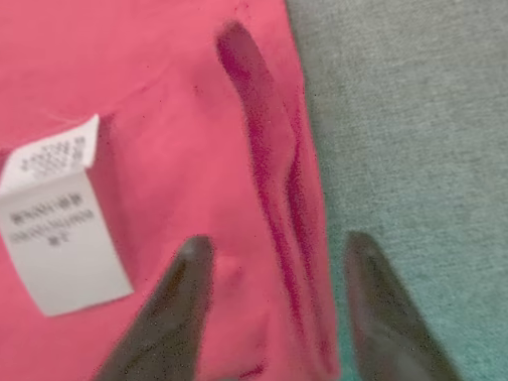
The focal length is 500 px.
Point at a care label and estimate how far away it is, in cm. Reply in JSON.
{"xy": [44, 206], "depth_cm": 13.0}
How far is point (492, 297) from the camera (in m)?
0.128
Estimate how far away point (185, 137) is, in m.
0.155
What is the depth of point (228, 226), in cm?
13.7
